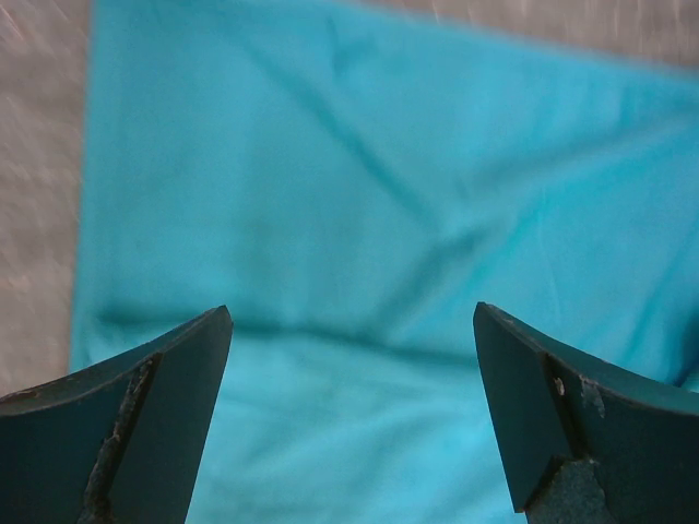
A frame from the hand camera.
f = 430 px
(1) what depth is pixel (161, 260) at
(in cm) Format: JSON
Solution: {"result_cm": 22.3}
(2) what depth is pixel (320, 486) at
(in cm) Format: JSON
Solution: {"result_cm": 25.6}
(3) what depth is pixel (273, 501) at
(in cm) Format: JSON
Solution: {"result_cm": 25.1}
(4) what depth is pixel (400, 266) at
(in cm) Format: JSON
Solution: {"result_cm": 24.9}
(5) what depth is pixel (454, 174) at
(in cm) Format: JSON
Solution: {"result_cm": 24.7}
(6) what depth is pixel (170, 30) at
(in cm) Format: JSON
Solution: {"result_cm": 21.1}
